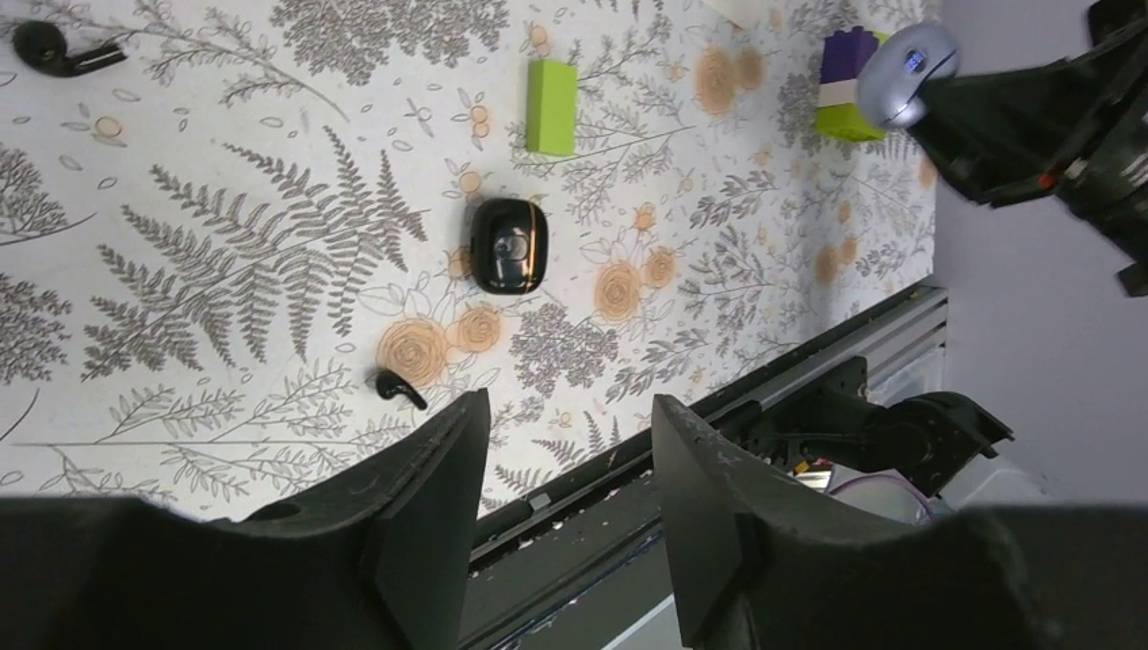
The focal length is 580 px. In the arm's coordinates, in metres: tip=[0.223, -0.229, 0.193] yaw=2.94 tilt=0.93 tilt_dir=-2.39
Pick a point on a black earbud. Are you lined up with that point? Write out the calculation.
Black earbud: pixel (37, 39)
Spot straight below the gripper: (350, 322)
Gap right in the picture ≈ -0.104 m
Gap up in the picture ≈ 0.110 m
Picture right, in the arm's axes = (cos(yaw), sin(yaw)) = (cos(2.94), sin(2.94)) = (-0.980, 0.200)
Picture up, in the arm's axes = (-sin(yaw), cos(yaw)) = (-0.200, -0.980)
Move = gap right × picture right + gap up × picture up = -0.104 × (-0.980, 0.200) + 0.110 × (-0.200, -0.980) = (0.080, -0.129) m
New position = tip + move = (0.223, -0.229) + (0.080, -0.129) = (0.303, -0.358) m
Length of the move = √(0.080² + (-0.129)²) = 0.152 m
Lined up (within 0.02 m)? 0.152 ≥ 0.02, so no
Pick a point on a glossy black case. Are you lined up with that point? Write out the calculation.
Glossy black case: pixel (508, 230)
Spot straight below the gripper: (350, 322)
Gap right in the picture ≈ 0.078 m
Gap up in the picture ≈ 0.044 m
Picture right, in the arm's axes = (cos(yaw), sin(yaw)) = (cos(2.94), sin(2.94)) = (-0.980, 0.200)
Picture up, in the arm's axes = (-sin(yaw), cos(yaw)) = (-0.200, -0.980)
Move = gap right × picture right + gap up × picture up = 0.078 × (-0.980, 0.200) + 0.044 × (-0.200, -0.980) = (-0.085, -0.028) m
New position = tip + move = (0.223, -0.229) + (-0.085, -0.028) = (0.138, -0.257) m
Length of the move = √((-0.085)² + (-0.028)²) = 0.089 m
Lined up (within 0.02 m)? 0.089 ≥ 0.02, so no
